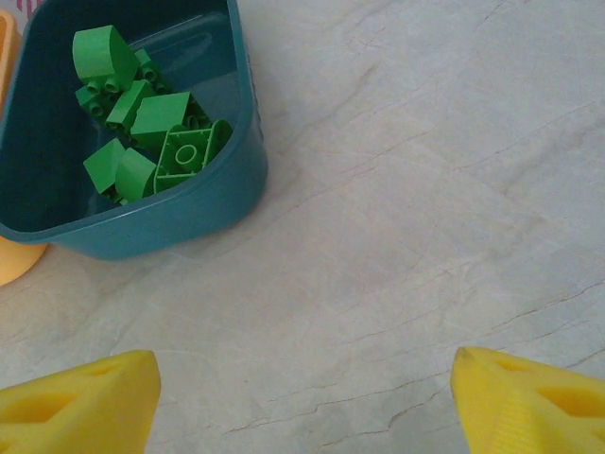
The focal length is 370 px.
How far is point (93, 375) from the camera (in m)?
0.076
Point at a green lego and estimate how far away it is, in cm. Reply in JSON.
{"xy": [106, 63], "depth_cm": 25.1}
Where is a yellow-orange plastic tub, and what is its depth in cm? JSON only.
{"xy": [17, 257], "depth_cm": 24.6}
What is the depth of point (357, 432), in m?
0.171
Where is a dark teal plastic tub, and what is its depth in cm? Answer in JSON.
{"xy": [51, 203], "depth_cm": 24.2}
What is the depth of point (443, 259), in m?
0.195
